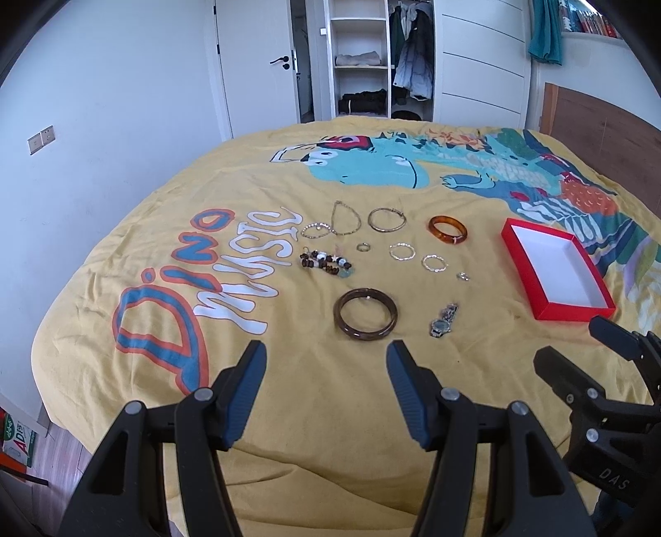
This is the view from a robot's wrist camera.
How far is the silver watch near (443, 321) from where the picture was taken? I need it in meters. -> Looks like 0.285 m.
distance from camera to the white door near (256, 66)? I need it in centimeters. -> 142.9 cm, roughly.
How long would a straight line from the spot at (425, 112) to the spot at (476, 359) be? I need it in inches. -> roughly 78.1 in
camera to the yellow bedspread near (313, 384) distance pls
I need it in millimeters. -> Depth: 236 mm.
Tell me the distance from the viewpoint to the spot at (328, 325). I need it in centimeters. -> Estimated at 28.8 cm.
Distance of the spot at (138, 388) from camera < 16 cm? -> No.
